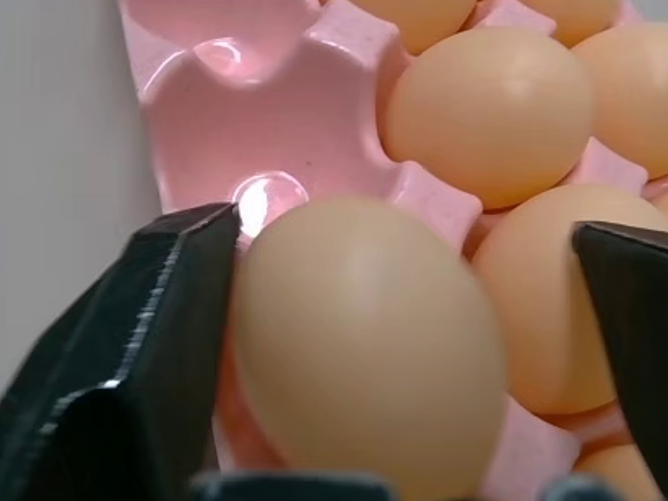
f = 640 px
At which pixel can you see an egg, and how far away, in centimeters? Not visible? Then just say not visible. -> [363, 350], 9 centimetres
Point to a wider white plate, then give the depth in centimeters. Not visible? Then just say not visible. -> not visible
